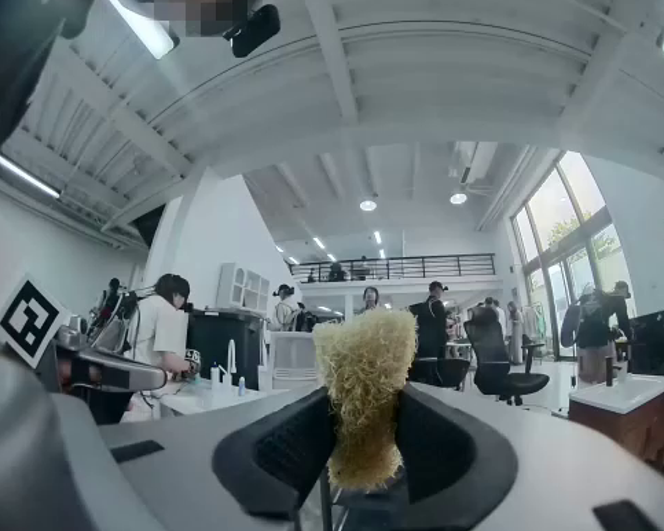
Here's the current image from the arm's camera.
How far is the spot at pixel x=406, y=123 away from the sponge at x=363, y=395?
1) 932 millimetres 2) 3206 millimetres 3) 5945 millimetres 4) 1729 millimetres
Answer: 4)
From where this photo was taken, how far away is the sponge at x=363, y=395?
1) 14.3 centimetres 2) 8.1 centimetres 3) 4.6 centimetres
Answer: 2)
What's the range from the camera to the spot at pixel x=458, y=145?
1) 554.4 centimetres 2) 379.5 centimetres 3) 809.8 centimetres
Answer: 2)
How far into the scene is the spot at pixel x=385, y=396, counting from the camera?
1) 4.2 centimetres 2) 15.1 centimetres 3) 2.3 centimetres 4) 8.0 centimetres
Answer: 4)
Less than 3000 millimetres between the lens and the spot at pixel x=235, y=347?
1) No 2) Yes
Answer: 2)
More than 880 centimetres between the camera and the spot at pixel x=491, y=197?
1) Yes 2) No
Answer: 2)
